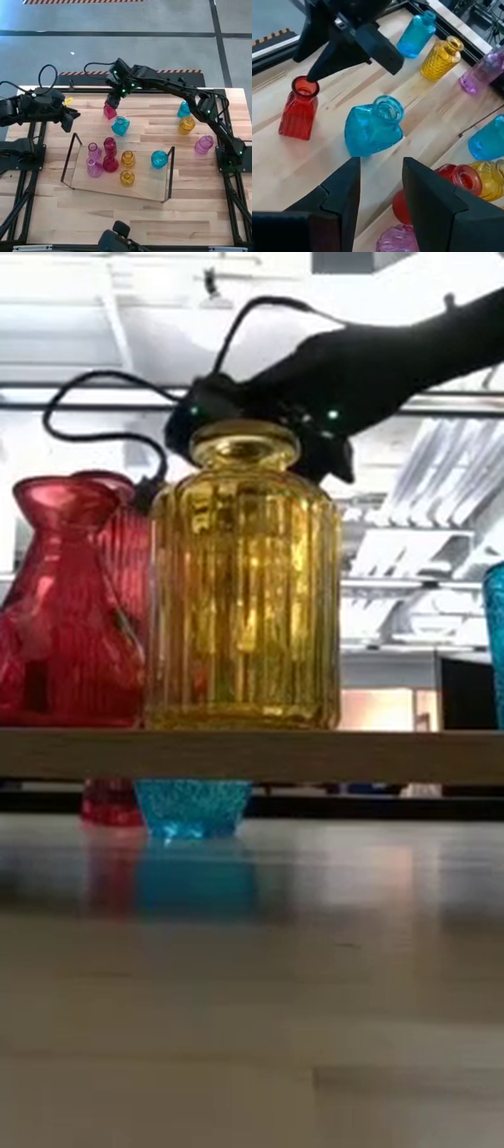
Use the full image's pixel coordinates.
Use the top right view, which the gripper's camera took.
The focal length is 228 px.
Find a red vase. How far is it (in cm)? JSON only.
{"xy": [299, 108], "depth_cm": 31.9}
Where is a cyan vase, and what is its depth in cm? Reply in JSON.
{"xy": [374, 126], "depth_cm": 31.8}
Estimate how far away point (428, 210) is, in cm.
7.5
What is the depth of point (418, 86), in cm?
55.0
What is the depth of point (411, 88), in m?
0.537
